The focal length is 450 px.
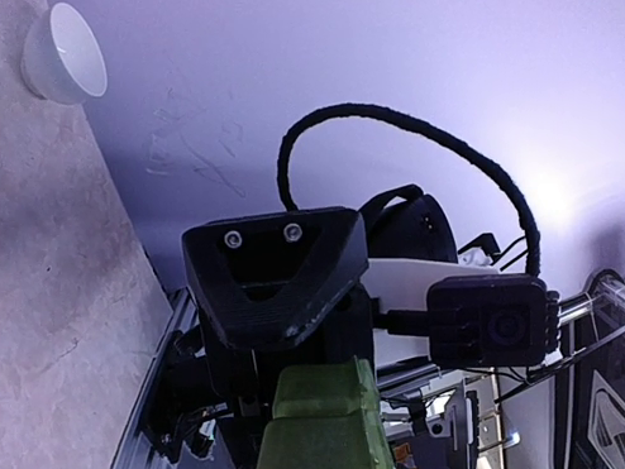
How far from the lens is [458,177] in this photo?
67.6 centimetres

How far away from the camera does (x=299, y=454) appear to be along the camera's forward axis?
7.7 centimetres

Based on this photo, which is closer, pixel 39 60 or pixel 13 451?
pixel 13 451

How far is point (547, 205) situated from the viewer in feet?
2.316

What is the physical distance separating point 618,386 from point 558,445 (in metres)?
1.040

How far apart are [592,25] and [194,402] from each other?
2.776 ft

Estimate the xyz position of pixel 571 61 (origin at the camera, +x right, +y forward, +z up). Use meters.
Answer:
(0.431, 0.626, 0.297)

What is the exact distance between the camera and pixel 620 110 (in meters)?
0.659

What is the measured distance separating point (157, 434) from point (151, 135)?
0.416 m

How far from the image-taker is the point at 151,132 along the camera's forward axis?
2.031ft

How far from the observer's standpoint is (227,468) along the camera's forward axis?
0.570 meters

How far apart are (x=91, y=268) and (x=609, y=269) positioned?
2.909ft

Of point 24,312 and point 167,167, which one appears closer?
point 24,312

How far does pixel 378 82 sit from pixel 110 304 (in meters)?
0.467

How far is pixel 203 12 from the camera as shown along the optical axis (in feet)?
1.871

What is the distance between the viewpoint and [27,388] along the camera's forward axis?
0.273 m

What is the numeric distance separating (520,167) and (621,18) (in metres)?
0.361

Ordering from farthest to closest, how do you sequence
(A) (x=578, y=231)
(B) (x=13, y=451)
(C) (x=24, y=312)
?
(A) (x=578, y=231)
(C) (x=24, y=312)
(B) (x=13, y=451)

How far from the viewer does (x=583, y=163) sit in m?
0.686

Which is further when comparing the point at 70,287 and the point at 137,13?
the point at 137,13

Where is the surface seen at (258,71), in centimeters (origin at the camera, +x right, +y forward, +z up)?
(-7.6, 60.7, 23.3)

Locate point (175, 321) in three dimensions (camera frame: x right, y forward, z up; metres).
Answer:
(-0.195, 0.605, -0.122)

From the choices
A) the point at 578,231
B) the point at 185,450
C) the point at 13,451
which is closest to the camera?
the point at 13,451
